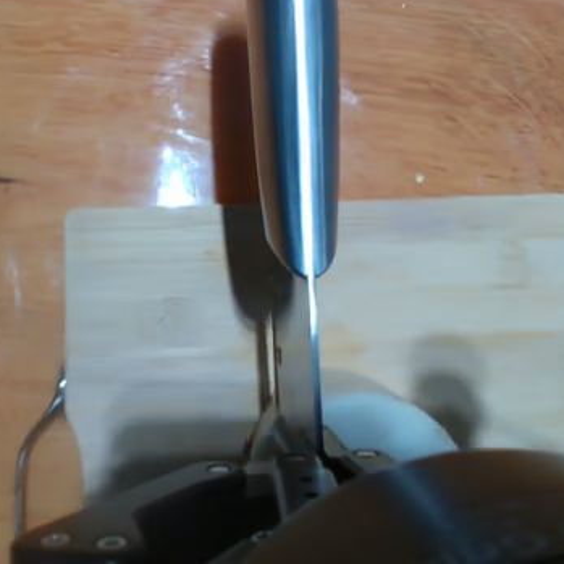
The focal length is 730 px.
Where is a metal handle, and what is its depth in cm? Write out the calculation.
Pixel: (293, 7)
Opposite edges: (255, 129), (336, 128)
Span in the image = √((336 - 255)² + (129 - 128)²) = 81 px
Physical span ≈ 2.0 cm
Distance from the camera = focal length · physical span / span in the image = 730 · 2.0 / 81 = 18.0 cm
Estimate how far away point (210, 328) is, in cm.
28.4
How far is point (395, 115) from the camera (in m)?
0.308
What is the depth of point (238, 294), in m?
0.285
